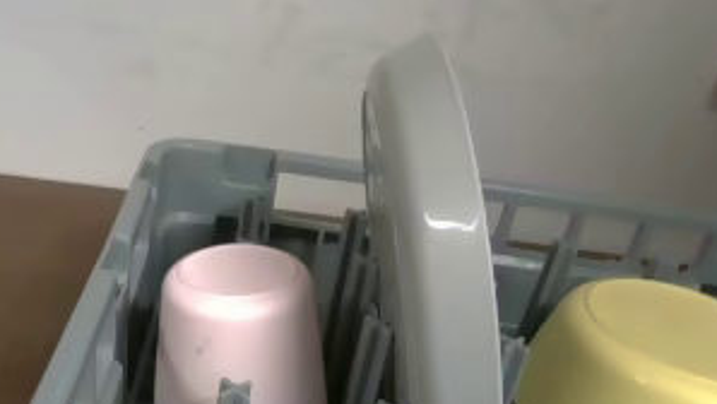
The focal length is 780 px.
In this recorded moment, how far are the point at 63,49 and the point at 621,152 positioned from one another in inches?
16.73

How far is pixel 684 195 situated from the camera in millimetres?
659

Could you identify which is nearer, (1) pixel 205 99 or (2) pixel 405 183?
(2) pixel 405 183

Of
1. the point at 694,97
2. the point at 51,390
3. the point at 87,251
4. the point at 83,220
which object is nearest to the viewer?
the point at 51,390

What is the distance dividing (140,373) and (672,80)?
1.502 ft

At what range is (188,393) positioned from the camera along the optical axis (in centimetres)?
27.8

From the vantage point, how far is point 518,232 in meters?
0.50

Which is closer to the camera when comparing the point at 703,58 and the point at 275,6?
the point at 275,6

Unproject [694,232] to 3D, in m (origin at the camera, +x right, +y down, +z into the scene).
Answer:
(0.186, 0.019, 0.479)

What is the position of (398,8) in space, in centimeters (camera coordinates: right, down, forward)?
(2.4, -13.4, 58.0)

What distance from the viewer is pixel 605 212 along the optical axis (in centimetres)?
47.0

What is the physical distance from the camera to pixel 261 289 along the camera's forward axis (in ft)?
0.92

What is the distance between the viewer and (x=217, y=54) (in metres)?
0.58

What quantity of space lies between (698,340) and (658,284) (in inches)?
1.82

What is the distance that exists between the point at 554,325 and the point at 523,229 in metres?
0.15

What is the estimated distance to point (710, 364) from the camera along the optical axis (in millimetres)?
318

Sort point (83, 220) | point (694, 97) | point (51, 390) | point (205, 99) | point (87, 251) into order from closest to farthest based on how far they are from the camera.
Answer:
1. point (51, 390)
2. point (87, 251)
3. point (83, 220)
4. point (205, 99)
5. point (694, 97)

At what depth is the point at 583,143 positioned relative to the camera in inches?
24.93

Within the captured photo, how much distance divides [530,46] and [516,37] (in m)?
0.01

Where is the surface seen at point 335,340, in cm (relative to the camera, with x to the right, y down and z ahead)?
(-1.3, 7.3, 40.9)

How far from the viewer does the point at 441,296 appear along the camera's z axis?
212 millimetres

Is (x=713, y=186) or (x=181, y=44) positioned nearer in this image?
(x=181, y=44)

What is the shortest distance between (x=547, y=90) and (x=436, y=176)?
1.373ft
